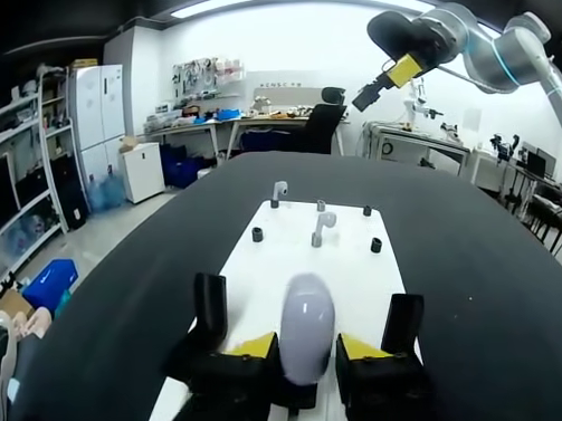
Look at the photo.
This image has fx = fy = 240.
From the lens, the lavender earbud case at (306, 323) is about 3.3 inches away.
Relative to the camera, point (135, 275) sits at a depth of 8.2 inches.
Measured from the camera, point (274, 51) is 103.3 inches away.
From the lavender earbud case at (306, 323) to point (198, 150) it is 133.4 inches.
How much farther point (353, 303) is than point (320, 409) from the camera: 2.8 inches.
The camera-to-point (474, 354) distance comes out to 4.2 inches.
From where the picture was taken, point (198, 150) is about 123.1 inches away.
